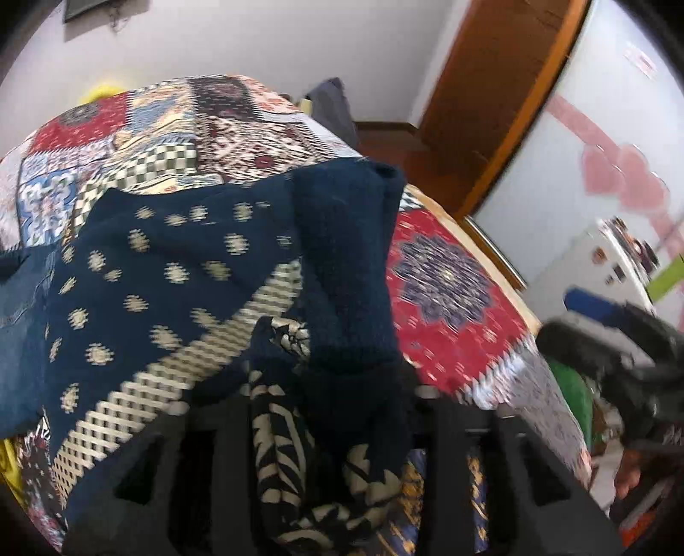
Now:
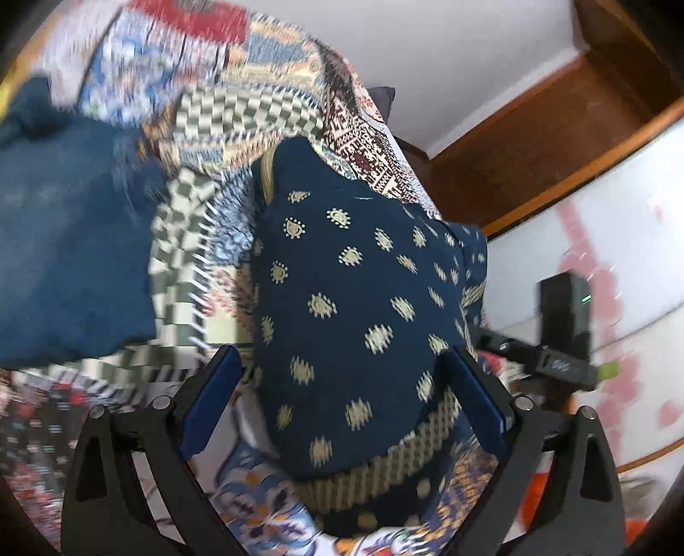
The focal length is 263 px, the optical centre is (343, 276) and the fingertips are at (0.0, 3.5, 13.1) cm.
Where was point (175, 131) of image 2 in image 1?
[75, 229]
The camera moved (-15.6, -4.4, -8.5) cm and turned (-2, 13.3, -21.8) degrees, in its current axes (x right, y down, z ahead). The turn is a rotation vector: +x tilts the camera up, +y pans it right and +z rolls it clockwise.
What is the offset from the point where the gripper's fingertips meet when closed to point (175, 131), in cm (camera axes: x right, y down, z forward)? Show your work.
Match in image 1: (75, 229)
Lens distortion: too large to triangulate
Depth ≈ 20.2 cm
Right of the camera ≈ -17.6 cm
Down from the camera ≈ -15.2 cm
Offset = (right, down, depth) − fingertips = (-17.6, -15.2, 20.2) − (0.0, 3.5, 13.1) = (-17.6, -18.7, 7.1) cm
Would closing now pinch that exact spot? no
